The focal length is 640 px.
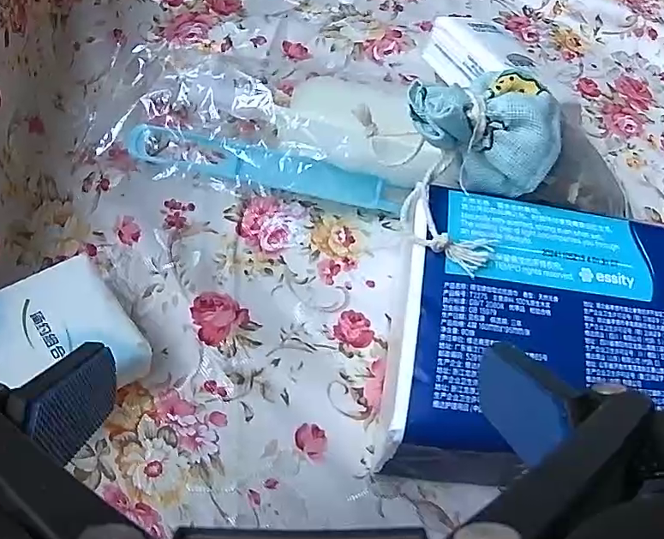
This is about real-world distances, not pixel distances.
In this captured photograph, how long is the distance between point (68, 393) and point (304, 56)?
25.5 centimetres

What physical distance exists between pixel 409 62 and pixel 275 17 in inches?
3.13

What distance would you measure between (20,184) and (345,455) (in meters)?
0.18

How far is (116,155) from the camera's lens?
10.96 inches

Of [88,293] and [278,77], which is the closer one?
[88,293]

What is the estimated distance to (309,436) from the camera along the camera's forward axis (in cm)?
22.4

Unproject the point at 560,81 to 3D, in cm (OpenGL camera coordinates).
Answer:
(12.9, 10.2, -33.2)

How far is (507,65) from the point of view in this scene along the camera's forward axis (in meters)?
0.28

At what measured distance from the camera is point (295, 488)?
0.21 m

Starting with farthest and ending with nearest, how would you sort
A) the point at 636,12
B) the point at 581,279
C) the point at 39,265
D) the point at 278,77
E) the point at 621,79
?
the point at 636,12 > the point at 621,79 > the point at 278,77 > the point at 39,265 > the point at 581,279

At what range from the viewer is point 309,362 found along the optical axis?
0.24 meters

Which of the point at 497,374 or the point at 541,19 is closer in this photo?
the point at 497,374

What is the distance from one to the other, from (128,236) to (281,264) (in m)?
0.07

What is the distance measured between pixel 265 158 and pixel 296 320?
2.78 inches

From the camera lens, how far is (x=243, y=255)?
26.0cm

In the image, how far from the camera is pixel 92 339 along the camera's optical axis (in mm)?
208

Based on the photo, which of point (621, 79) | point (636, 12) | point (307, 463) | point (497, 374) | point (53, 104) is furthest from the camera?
point (636, 12)

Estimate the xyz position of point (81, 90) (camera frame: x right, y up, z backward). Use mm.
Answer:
(-125, 88, -293)

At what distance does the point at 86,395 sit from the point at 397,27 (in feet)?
0.94

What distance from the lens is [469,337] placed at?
0.614 ft

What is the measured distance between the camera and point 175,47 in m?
0.32

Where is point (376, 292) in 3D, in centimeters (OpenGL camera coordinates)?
(1.8, -0.9, -25.6)

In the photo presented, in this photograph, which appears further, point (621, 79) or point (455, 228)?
point (621, 79)
